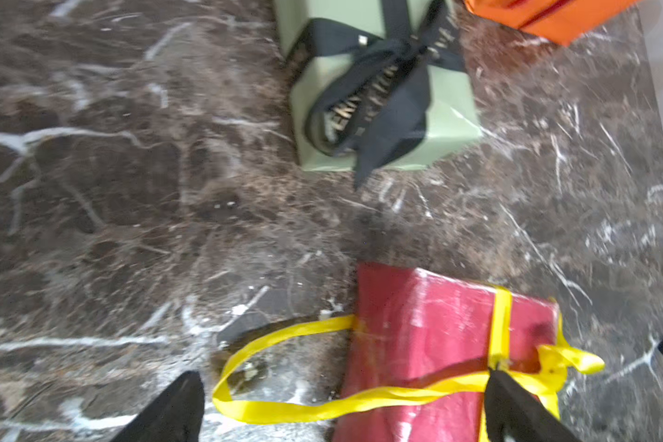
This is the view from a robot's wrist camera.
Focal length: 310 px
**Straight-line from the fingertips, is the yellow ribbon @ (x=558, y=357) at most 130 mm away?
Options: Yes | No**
No

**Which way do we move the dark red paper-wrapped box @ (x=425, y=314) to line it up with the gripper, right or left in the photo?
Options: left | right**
left

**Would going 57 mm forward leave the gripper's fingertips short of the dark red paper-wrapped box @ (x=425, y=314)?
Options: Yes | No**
Yes

